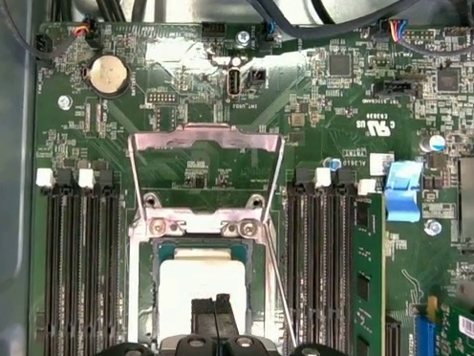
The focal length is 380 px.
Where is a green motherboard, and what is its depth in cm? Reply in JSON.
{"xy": [176, 130], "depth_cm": 19.7}
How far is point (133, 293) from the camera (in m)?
0.195
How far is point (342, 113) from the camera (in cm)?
20.0
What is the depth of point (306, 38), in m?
0.193
